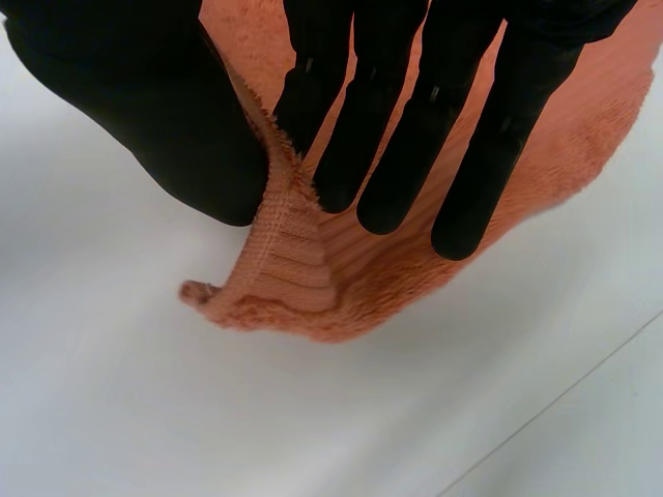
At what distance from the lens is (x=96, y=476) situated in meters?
0.187

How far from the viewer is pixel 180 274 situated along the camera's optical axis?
200 mm

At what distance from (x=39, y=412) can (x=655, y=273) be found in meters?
0.324

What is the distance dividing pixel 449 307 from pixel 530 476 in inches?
3.92

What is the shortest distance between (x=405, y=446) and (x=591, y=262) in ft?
0.463

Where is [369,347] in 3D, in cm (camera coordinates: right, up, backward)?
(2.1, -5.1, -20.3)

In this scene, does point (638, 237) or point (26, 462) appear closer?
point (26, 462)

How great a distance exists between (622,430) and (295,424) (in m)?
0.175

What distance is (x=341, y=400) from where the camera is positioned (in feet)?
0.656

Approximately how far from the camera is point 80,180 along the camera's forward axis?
19.9 cm

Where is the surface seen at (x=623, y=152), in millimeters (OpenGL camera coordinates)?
(169, 53, -231)

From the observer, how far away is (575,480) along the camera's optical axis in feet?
0.700

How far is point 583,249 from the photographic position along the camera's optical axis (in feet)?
0.731

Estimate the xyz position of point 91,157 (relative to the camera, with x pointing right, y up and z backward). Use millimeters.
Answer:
(-117, 43, -201)

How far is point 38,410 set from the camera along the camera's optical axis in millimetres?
188

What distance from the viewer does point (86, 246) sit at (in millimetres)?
197

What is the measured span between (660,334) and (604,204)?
0.077m

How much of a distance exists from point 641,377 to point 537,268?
8.2 centimetres

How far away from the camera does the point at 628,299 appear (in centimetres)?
22.2
